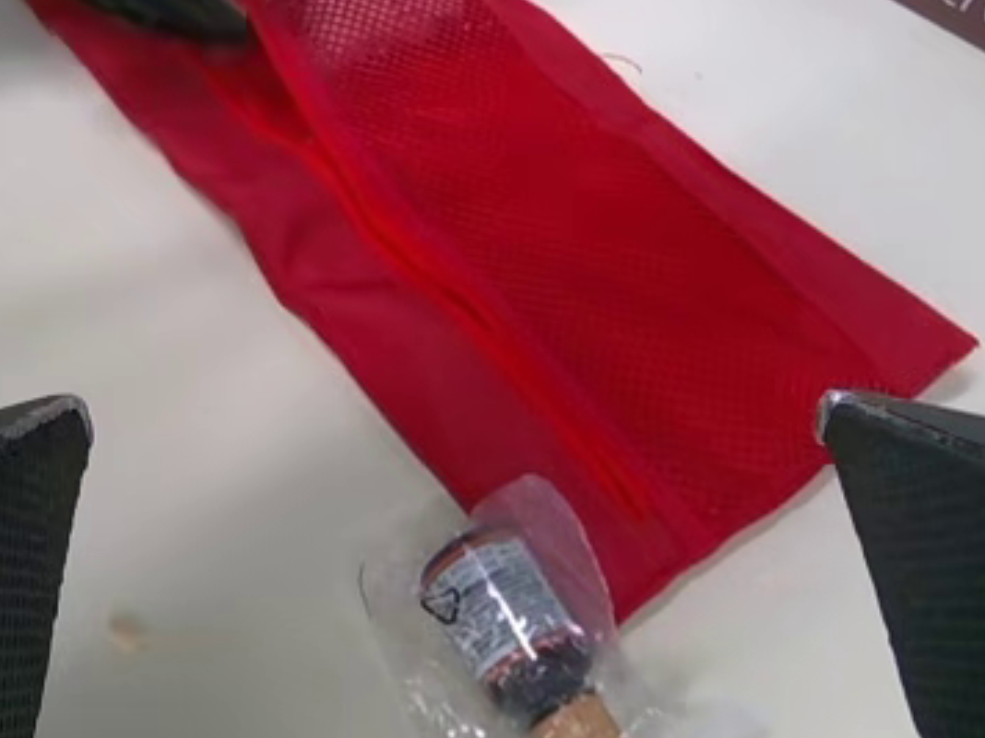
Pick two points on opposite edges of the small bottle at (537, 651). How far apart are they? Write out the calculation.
True span ≈ 2.8 cm
Edges: (486, 689), (578, 622)
Span in the image = √((578 − 486)² + (689 − 622)²) = 114 px
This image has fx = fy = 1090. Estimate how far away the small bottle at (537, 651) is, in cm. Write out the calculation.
Depth = focal length × true span / span in the image = 1090 × 2.8 / 114 = 26.8 cm
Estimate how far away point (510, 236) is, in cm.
35.9
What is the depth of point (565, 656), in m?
0.26
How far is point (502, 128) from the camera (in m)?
0.39
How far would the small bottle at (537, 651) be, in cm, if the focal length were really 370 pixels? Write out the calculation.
Depth = focal length × true span / span in the image = 370 × 2.8 / 114 = 9.1 cm
